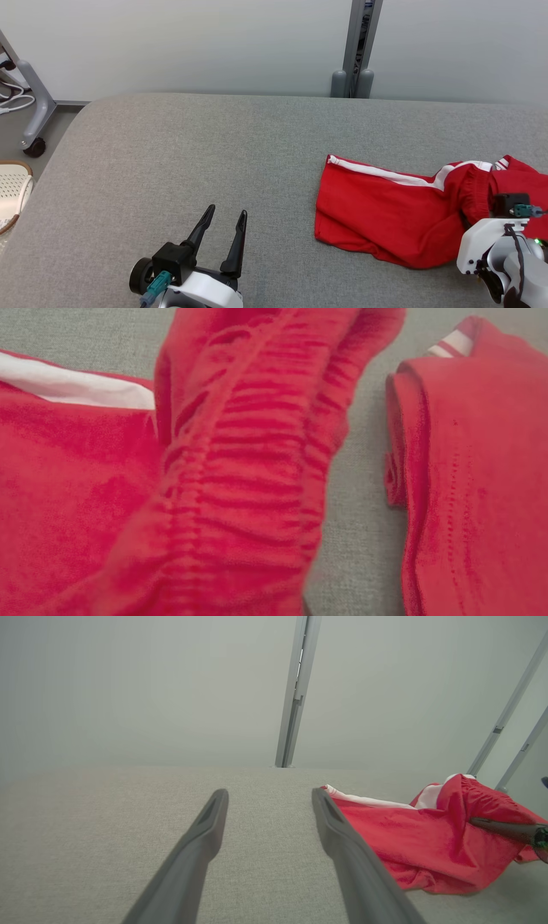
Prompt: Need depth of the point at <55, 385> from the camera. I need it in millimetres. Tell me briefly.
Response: About 150 mm from the camera.

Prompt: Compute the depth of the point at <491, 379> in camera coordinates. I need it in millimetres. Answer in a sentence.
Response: The point at <491, 379> sits about 159 mm away.

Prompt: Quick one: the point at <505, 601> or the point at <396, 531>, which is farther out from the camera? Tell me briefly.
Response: The point at <396, 531>, I'd say.

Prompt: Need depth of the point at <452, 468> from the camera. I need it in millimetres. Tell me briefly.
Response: 136 mm or so.

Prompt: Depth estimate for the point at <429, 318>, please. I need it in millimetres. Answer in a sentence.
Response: The depth is 233 mm.

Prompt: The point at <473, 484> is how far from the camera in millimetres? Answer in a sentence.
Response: It's 135 mm away.

